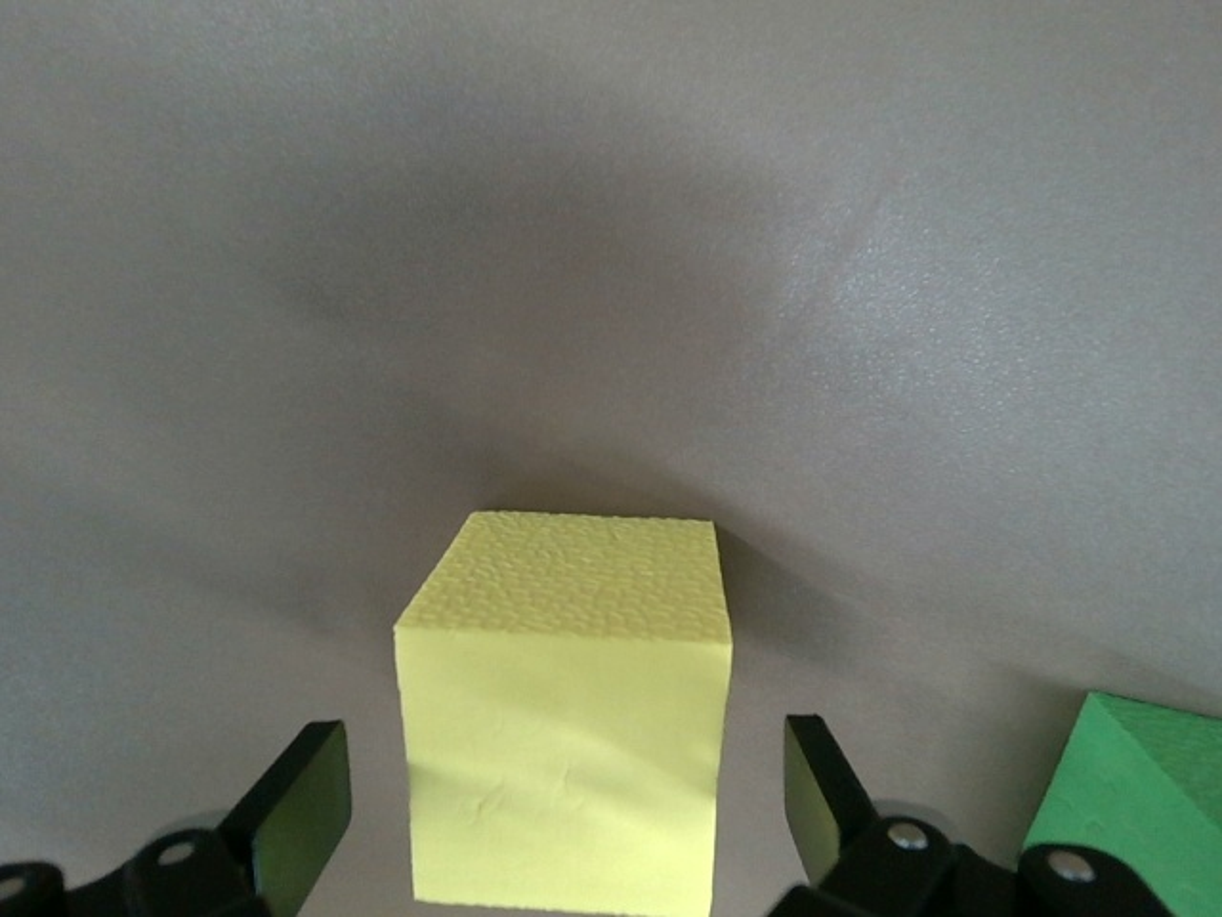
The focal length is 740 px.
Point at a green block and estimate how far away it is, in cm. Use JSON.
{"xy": [1135, 793], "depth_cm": 16.5}
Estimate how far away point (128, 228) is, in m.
0.174
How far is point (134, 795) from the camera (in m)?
0.221
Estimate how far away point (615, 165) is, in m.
0.161
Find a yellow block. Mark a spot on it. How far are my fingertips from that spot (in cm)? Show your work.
Where the fingertips would meet: at (567, 730), depth ~ 16.4 cm
Yellow block: at (562, 644), depth ~ 12.9 cm
Ahead = object depth - fingertip depth = 12.9 - 16.4 = -3.5 cm
Right of the fingertips ~ 0.2 cm
Down from the fingertips ~ -2.8 cm
Straight-line distance = sqrt(ahead**2 + right**2 + down**2) = sqrt((-3.5)**2 + 0.2**2 + (-2.8)**2) = 4.5 cm
